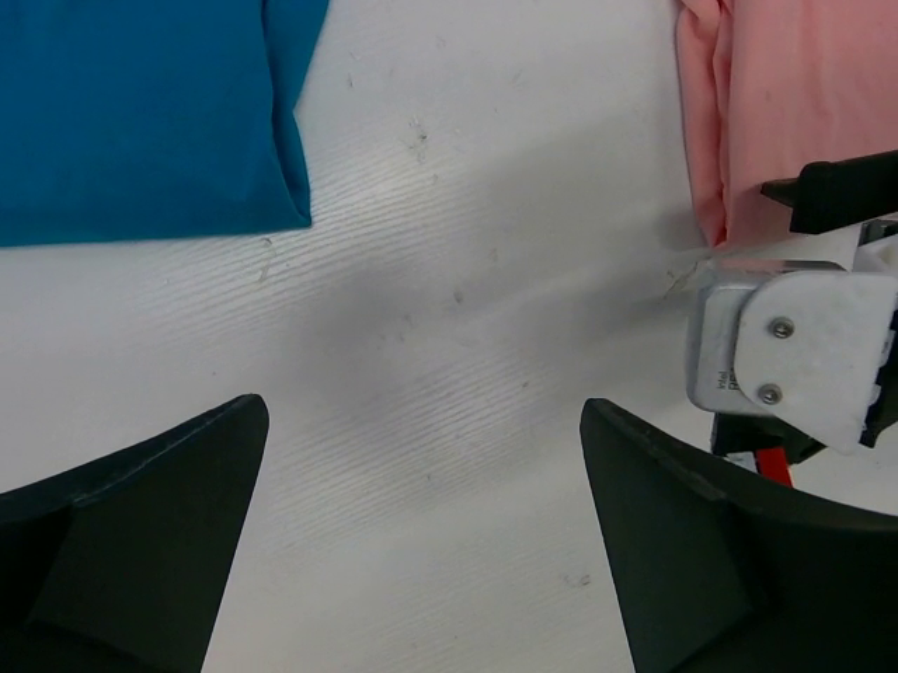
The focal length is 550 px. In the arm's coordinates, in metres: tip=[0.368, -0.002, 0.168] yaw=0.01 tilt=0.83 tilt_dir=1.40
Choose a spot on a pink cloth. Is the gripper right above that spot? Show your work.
Pink cloth: pixel (790, 80)
Going straight down, the gripper lands at: (382, 357)
Error right in the picture ~ 0.210 m
Error up in the picture ~ 0.145 m
Picture right, in the arm's axes = (cos(yaw), sin(yaw)) = (cos(0.01), sin(0.01)) = (1.000, 0.010)
Picture up, in the arm's axes = (-sin(yaw), cos(yaw)) = (-0.010, 1.000)
Move = error right * picture right + error up * picture up = 0.210 * (1.000, 0.010) + 0.145 * (-0.010, 1.000) = (0.209, 0.147) m
Goal = tip + move = (0.368, -0.002) + (0.209, 0.147) = (0.577, 0.145) m
Distance to move = sqrt(0.209**2 + 0.147**2) = 0.256 m
Lined up (within 0.02 m)? 0.256 >= 0.02, so no
